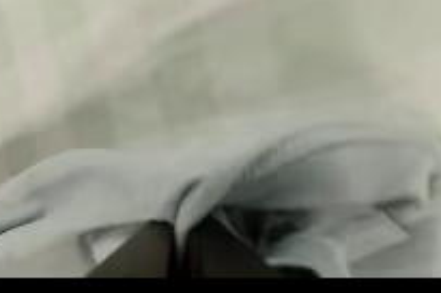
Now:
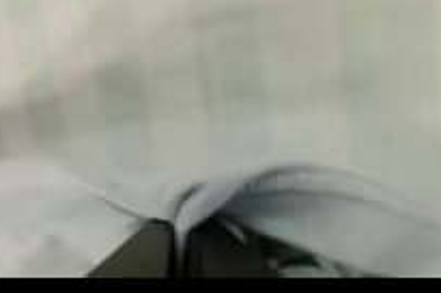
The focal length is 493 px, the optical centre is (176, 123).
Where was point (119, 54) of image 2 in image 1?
[89, 86]
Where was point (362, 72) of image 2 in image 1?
[304, 64]
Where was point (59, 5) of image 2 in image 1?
[32, 49]
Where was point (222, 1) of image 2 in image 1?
[175, 21]
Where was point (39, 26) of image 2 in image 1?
[15, 72]
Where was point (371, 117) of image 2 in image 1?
[318, 105]
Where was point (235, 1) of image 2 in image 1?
[186, 19]
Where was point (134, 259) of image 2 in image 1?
on the gripper
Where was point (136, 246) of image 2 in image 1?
on the gripper
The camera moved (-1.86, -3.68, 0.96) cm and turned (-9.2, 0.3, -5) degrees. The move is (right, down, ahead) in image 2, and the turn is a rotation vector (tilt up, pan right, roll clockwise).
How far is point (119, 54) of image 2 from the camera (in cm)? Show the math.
In image 1: (89, 86)
Lens distortion: small
With the camera's turn undone = (89, 86) rotated by (9.2, -0.3, 5) degrees = (91, -3)
Shift in y = -3 - 54 = -57 px
Pixels from centre = -3 - 123 = -126 px
Depth = (focal length * move down - pixels from centre * move ahead) / shift = (493 * (-3.68) - (-126) * 0.96) / (-57) = (-1814.24 - (-120.96)) / (-57) = -1693.28 / (-57) = 29.7 cm
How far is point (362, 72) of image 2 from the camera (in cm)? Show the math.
In image 1: (304, 64)
Lens distortion: small
With the camera's turn undone = (304, 64) rotated by (9.2, -0.3, 5) degrees = (313, -7)
Shift in y = -7 - 72 = -79 px
Pixels from centre = -7 - 123 = -130 px
Depth = (focal length * move down - pixels from centre * move ahead) / shift = (493 * (-3.68) - (-130) * 0.96) / (-79) = (-1814.24 - (-124.8)) / (-79) = -1689.44 / (-79) = 21.4 cm
